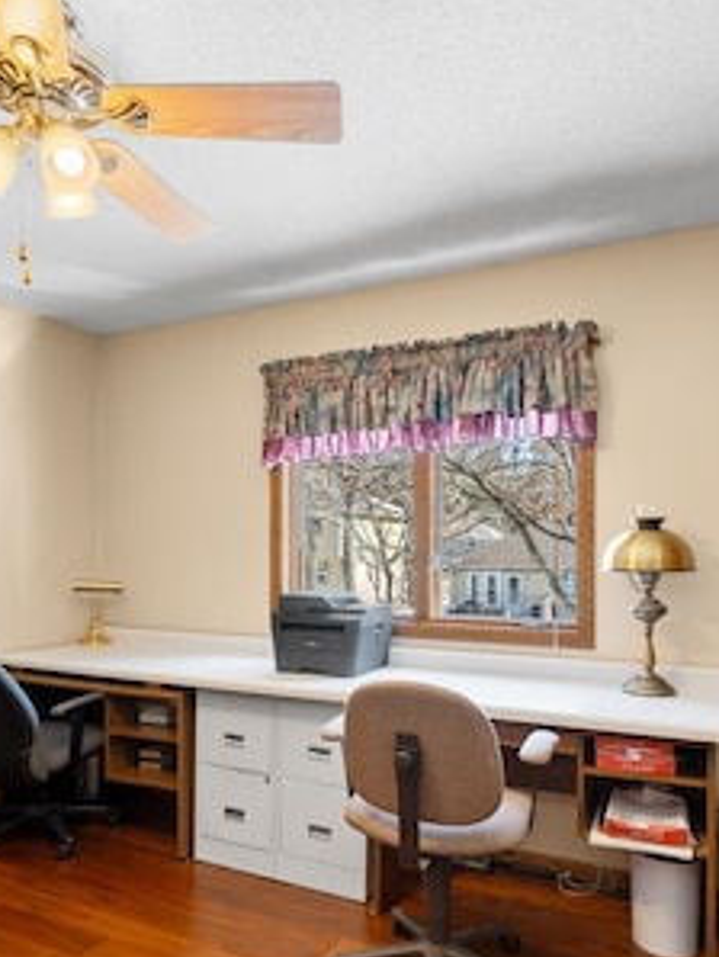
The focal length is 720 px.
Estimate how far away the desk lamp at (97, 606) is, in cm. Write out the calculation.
Edge pixels: (98, 578), (98, 645)
Real size ≈ 36.0 cm
Apparent size = 645 - 578 = 67 px
Distance = focal length × real size / apparent size = 720 × 36.0 / 67 = 386.9 cm
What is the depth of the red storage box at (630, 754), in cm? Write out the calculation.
Edge pixels: (593, 752), (677, 761)
Real size ≈ 24.8 cm
Apparent size = √((677 - 593)² + (761 - 752)²) = 84 px
Distance = focal length × real size / apparent size = 720 × 24.8 / 84 = 212.6 cm
